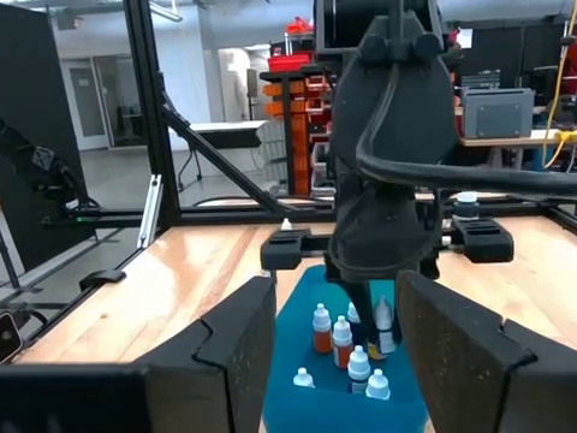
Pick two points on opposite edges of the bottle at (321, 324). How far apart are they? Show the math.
Actual size ≈ 4.9 cm
Edge pixels: (321, 303), (323, 352)
Size in the image = sqrt((323 - 321)^2 + (352 - 303)^2) = 49 px
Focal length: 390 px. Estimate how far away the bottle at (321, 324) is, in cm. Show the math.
Depth = focal length * actual size / size in the image = 390 * 4.9 / 49 = 39.0 cm
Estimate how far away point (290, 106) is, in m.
2.73
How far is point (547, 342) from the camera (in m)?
0.07
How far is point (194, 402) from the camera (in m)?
0.04
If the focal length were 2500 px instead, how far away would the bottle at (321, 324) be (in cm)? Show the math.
Depth = focal length * actual size / size in the image = 2500 * 4.9 / 49 = 250.0 cm
